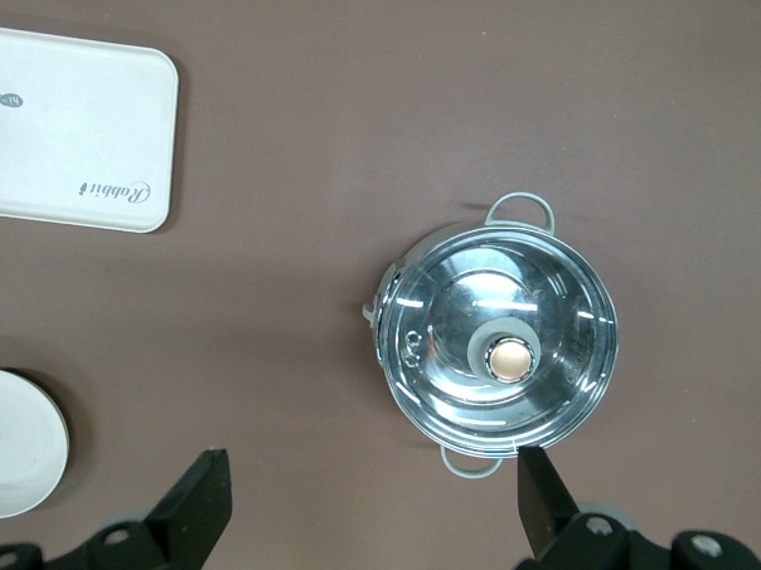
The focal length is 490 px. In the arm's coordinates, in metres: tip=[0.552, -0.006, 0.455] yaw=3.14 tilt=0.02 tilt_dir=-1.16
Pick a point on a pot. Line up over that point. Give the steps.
Pot: at (474, 292)
Spot straight below the gripper: (395, 304)
Offset right in the image ≈ 0.093 m
Offset up in the image ≈ 0.000 m
Image right, in the arm's axes = (cos(yaw), sin(yaw)) = (cos(3.14), sin(3.14)) = (-1.000, 0.002)
Image up, in the arm's axes = (-sin(yaw), cos(yaw)) = (-0.002, -1.000)
Move = offset right × image right + offset up × image up = 0.093 × (-1.000, 0.002) + 0.000 × (-0.002, -1.000) = (-0.093, 0.000) m
Target = tip + move = (0.552, -0.006) + (-0.093, 0.000) = (0.459, -0.006) m
Length of the move = √((-0.093)² + 0.000²) = 0.093 m
Lined up to begin with (within 0.02 m)? 0.093 ≥ 0.02, so no
